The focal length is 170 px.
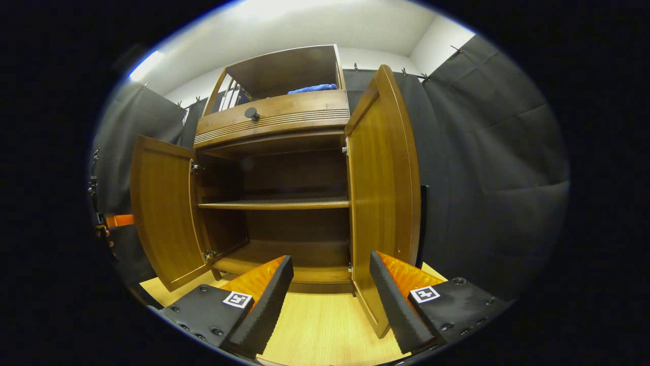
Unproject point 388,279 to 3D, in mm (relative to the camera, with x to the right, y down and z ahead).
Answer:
(43, 72, 89)

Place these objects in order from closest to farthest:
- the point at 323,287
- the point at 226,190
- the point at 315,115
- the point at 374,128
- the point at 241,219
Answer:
1. the point at 374,128
2. the point at 315,115
3. the point at 323,287
4. the point at 226,190
5. the point at 241,219

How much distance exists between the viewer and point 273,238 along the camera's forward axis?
0.775 meters

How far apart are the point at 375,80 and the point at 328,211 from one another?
648mm

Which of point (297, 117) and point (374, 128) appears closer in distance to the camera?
point (374, 128)

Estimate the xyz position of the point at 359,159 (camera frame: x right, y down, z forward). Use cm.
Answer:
(6.9, -6.4, 32.9)

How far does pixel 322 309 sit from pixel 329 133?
618mm

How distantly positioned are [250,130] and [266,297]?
0.481 metres

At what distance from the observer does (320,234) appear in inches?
29.70

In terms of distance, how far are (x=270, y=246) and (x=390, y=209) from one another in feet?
2.286

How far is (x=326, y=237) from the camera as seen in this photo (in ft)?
2.463

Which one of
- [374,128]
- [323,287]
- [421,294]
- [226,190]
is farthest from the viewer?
[226,190]

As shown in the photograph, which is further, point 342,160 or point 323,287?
point 342,160

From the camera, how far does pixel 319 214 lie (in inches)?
29.65

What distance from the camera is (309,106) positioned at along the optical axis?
42.3 centimetres

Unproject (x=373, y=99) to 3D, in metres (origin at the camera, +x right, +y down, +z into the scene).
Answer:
(0.071, -0.148, 0.203)

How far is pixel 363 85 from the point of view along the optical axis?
87.7 centimetres

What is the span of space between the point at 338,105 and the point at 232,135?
339mm

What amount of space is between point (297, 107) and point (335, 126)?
5.33 inches

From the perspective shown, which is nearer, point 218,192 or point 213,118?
point 213,118

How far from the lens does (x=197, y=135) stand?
0.425m

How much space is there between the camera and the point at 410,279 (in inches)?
3.30

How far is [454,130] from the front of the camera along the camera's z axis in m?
0.707
